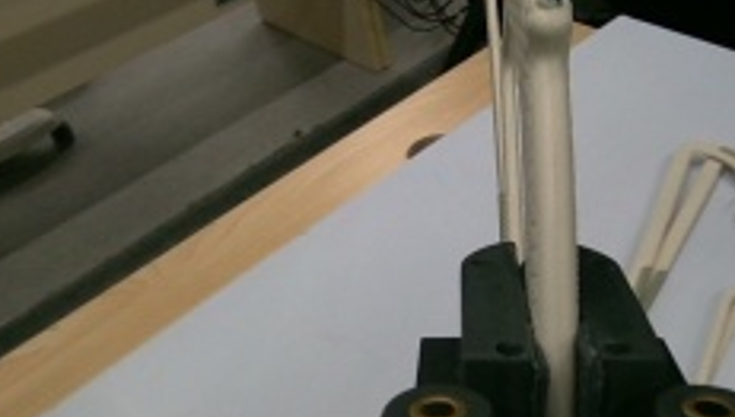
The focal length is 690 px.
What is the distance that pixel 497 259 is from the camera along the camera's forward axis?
0.111m

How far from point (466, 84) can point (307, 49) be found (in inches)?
56.64

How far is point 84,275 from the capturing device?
4.961 ft

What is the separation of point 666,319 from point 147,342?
0.337 meters

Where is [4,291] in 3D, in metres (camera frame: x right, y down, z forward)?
(-0.740, 0.175, 1.526)

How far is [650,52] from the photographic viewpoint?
613 millimetres

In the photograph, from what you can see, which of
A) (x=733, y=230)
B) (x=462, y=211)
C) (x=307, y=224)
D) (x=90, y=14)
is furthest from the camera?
(x=90, y=14)

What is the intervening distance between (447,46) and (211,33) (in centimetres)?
77.1

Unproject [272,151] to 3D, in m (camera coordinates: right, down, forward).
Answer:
(-0.219, -0.133, 1.707)

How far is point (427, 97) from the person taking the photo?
26.18 inches

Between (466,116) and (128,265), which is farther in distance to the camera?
(128,265)

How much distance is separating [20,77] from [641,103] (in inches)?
47.68

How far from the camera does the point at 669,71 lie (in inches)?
23.02

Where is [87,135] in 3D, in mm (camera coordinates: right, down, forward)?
(-719, -185, 1934)

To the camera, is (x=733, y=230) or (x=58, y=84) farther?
(x=58, y=84)

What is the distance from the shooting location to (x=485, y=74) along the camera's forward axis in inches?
26.59

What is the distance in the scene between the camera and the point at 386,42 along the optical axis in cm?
186.0

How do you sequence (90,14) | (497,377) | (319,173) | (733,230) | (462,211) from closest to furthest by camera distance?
1. (497,377)
2. (733,230)
3. (462,211)
4. (319,173)
5. (90,14)

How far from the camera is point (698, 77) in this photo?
0.571 metres

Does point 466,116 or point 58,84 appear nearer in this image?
point 466,116

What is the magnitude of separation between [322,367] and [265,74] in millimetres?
1644

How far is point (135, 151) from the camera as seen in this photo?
182.7 centimetres

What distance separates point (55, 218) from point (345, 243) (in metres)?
1.365
